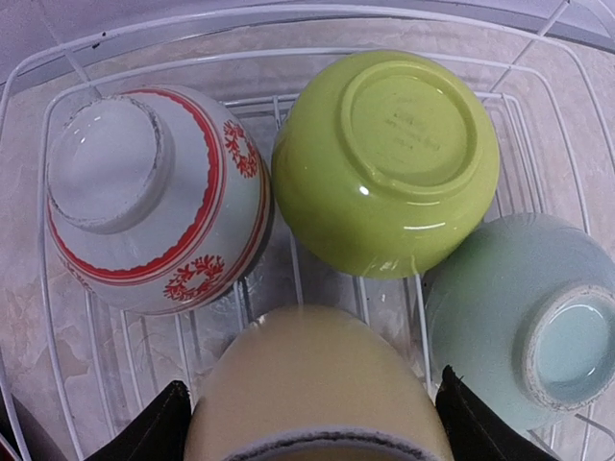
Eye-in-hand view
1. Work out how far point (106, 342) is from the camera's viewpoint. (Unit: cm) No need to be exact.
16 cm
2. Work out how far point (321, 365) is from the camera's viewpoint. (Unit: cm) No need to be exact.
8 cm
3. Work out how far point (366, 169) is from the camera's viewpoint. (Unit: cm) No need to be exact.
12 cm
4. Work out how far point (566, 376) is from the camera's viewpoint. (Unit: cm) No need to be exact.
10 cm
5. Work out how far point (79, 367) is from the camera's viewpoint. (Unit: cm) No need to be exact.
16 cm
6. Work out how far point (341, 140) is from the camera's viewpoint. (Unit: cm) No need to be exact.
12 cm
